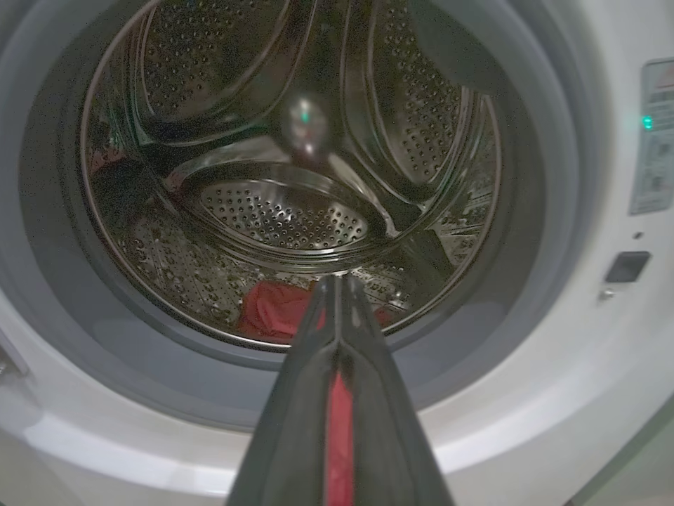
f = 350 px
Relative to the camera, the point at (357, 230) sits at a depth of 61 centimetres.
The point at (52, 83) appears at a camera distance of 14 centimetres.
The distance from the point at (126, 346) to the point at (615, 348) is 36 centimetres.
